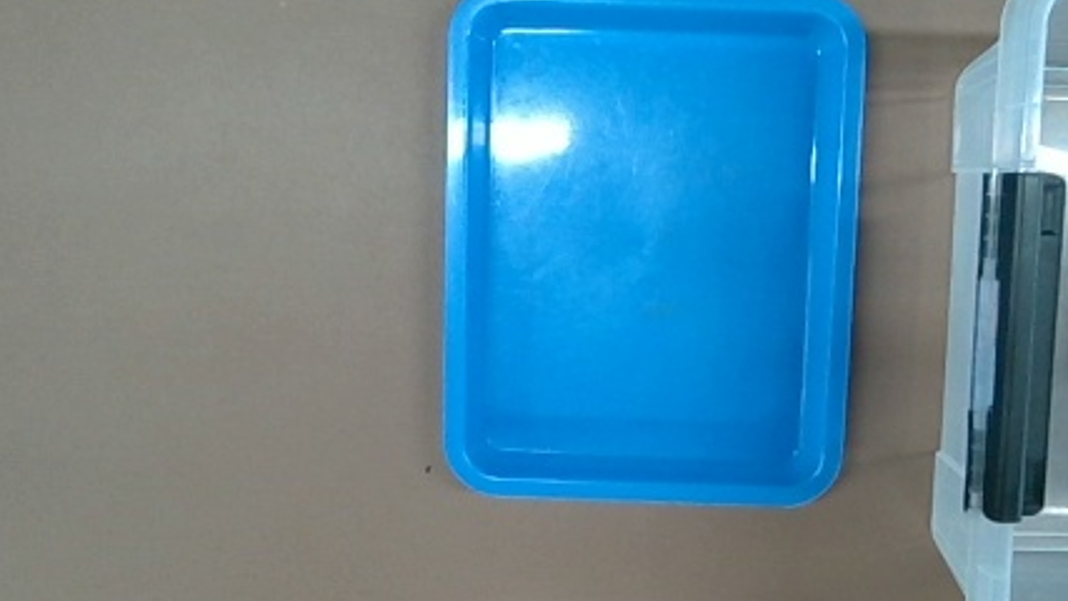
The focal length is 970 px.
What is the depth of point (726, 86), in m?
0.638
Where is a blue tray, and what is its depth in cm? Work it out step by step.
Position in the image: (659, 138)
Edge pixels: (445, 236), (853, 250)
Size in the image = √((853 − 445)² + (250 − 236)²) = 408 px
Actual size ≈ 26.5 cm
Depth = focal length × actual size ÷ size in the image = 970 × 26.5 ÷ 408 = 63.0 cm
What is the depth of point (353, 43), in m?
0.636
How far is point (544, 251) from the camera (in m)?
0.653
